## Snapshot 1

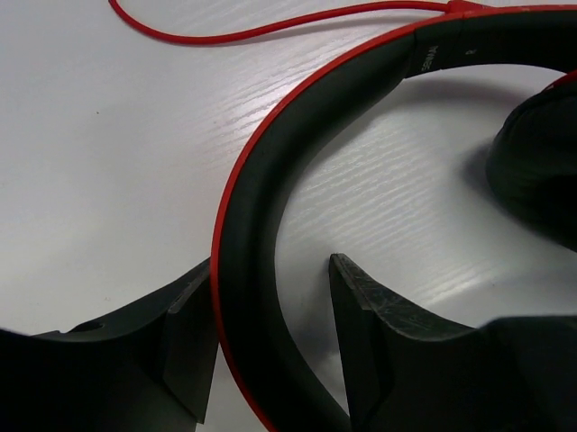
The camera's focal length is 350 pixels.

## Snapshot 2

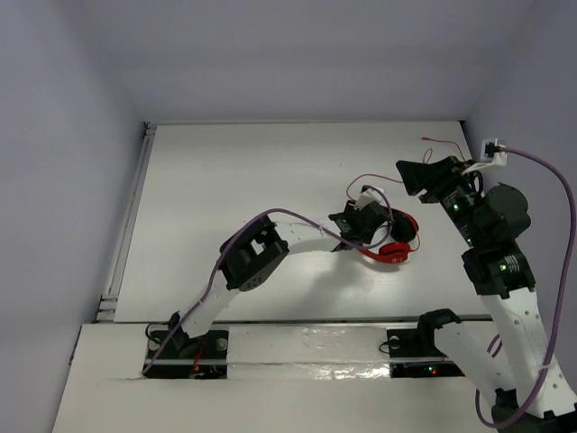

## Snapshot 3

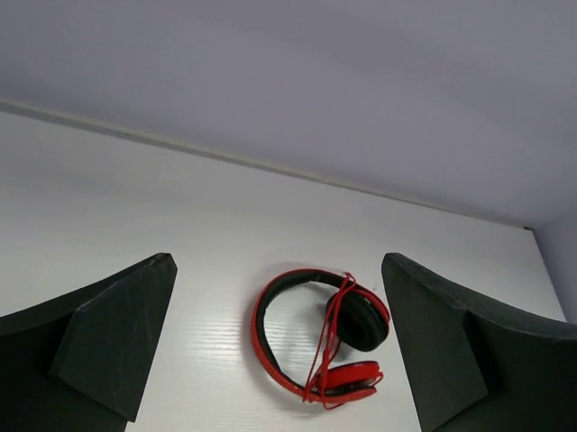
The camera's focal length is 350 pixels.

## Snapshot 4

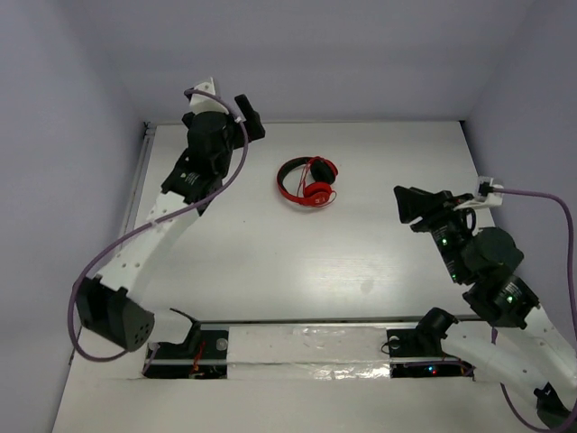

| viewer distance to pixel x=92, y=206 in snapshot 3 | 48.0 cm. |
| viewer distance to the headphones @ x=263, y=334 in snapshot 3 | 44.9 cm. |
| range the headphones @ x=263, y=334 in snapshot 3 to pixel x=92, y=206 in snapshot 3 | 29.1 cm. |
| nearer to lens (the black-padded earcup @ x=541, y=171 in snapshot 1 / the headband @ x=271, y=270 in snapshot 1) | The black-padded earcup. |
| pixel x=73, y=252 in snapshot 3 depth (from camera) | 44.4 cm. |
